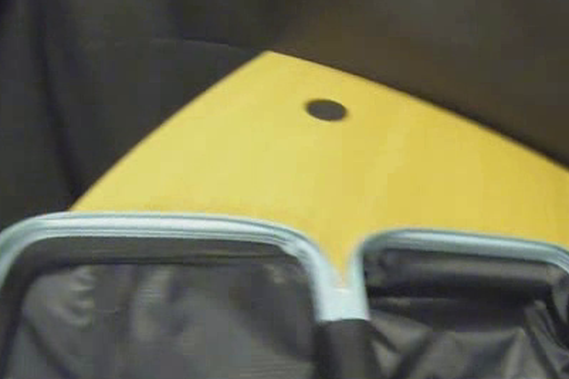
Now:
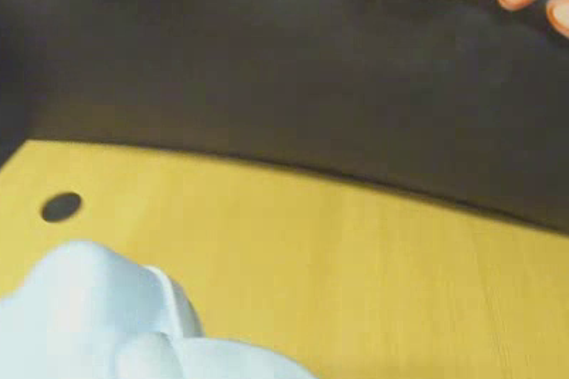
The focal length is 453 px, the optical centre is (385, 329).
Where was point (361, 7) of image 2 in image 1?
out of view
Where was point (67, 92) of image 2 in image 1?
[347, 14]
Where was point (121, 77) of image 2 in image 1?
[414, 18]
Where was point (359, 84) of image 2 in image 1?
out of view
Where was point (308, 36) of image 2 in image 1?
out of view
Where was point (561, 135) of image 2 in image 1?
out of view
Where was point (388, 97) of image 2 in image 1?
out of view
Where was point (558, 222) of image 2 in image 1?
out of view
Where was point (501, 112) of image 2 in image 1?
out of view
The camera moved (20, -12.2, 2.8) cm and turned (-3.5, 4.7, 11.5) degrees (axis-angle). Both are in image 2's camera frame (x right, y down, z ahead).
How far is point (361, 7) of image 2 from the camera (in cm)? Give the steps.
Same point in image 1: out of view, so can't triangulate
Estimated depth: about 30.5 cm
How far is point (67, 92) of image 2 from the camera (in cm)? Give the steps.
Same point in image 1: (347, 14)
Lens distortion: too large to triangulate
Estimated depth: about 35.5 cm
